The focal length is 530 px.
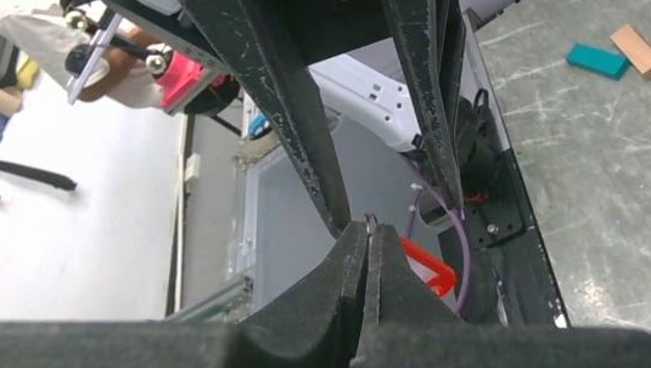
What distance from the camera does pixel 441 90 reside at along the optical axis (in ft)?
0.53

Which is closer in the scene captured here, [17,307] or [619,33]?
[619,33]

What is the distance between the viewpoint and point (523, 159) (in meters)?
0.63

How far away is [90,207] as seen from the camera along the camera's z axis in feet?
8.92

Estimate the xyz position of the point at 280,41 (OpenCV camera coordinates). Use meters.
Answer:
(-0.013, -0.044, 0.164)

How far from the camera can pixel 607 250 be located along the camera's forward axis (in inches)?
20.04

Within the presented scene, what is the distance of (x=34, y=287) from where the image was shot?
92.76 inches

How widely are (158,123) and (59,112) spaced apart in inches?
23.11

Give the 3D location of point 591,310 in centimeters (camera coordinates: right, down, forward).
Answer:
(26.5, 12.6, 49.9)

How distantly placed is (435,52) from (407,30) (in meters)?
0.01

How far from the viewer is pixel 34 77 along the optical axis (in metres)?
2.85

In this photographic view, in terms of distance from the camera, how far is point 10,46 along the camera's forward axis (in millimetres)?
2848

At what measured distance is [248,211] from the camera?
103.8 cm

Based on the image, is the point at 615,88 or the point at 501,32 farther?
the point at 501,32

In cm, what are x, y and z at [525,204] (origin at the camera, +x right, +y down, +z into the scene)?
(23.6, 2.4, 60.0)

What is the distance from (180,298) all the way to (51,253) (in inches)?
23.93

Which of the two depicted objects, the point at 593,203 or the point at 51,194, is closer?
the point at 593,203

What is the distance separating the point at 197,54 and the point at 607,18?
1.605ft

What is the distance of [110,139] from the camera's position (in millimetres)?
2992

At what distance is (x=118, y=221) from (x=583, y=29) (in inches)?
101.27

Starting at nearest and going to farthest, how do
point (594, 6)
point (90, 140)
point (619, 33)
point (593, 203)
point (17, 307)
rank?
point (593, 203) < point (619, 33) < point (594, 6) < point (17, 307) < point (90, 140)

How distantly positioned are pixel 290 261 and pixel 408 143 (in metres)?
0.40

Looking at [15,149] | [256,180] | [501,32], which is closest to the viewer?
[501,32]
